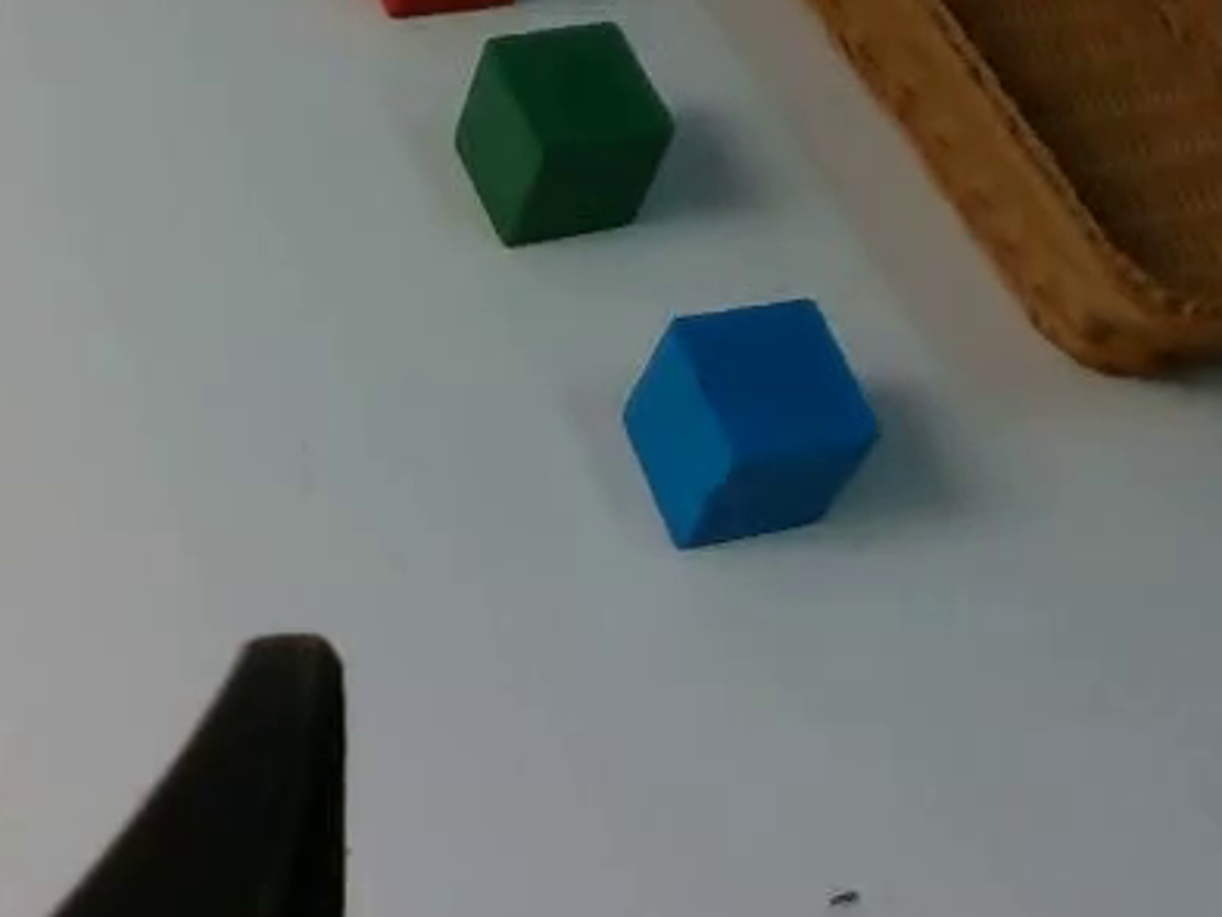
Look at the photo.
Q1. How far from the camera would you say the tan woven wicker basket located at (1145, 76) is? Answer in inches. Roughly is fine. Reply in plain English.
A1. In camera coordinates, the tan woven wicker basket located at (1145, 76) has a depth of 30 in.

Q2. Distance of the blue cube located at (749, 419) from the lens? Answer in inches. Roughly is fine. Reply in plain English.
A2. In camera coordinates, the blue cube located at (749, 419) has a depth of 21 in.

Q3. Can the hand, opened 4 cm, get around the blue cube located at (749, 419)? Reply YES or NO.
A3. NO.

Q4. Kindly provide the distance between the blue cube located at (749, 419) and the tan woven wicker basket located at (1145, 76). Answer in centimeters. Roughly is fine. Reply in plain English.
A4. The segment joining the blue cube located at (749, 419) and the tan woven wicker basket located at (1145, 76) has a length of 31 cm.

